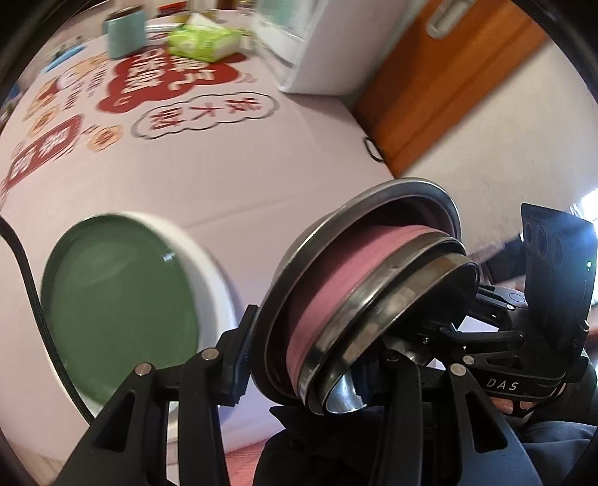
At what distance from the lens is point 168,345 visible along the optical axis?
0.504 feet

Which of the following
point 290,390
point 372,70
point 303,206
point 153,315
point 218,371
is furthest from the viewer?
point 372,70

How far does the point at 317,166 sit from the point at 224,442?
33.7 cm

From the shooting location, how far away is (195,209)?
221 millimetres

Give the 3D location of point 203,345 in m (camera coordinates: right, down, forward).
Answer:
(-0.077, 0.075, 0.166)

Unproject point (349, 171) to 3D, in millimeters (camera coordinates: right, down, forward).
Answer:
(72, -115, 302)

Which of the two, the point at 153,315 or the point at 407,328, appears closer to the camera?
the point at 407,328

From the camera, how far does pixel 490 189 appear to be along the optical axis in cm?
20.6

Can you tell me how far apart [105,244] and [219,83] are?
0.32m

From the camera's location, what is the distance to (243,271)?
8.56 inches

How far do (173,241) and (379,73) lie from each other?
410mm

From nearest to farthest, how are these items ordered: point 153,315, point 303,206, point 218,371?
1. point 218,371
2. point 153,315
3. point 303,206

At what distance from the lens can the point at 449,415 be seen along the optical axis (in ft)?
0.16

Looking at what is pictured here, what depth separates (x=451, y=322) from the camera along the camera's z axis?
0.11 meters

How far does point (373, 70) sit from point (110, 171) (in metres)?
0.43

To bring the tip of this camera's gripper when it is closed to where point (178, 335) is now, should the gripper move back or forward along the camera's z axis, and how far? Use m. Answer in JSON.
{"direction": "forward", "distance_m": 0.027}

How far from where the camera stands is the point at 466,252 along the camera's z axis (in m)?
0.27

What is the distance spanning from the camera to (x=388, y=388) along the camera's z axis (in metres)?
0.07

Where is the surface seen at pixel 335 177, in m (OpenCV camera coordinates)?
(0.050, -0.102, 0.291)

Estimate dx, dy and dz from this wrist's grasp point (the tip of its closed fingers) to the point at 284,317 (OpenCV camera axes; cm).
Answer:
(-0.6, -0.8, -3.5)

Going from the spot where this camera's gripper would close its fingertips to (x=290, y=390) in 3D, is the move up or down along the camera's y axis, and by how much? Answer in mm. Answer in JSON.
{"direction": "down", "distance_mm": 36}

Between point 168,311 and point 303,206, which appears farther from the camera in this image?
point 303,206

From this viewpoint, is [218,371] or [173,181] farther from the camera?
[173,181]

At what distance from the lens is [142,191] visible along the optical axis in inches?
8.14

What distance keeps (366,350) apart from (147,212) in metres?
0.24

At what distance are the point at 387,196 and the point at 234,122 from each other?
0.27 metres

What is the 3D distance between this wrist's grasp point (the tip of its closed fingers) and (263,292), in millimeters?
93
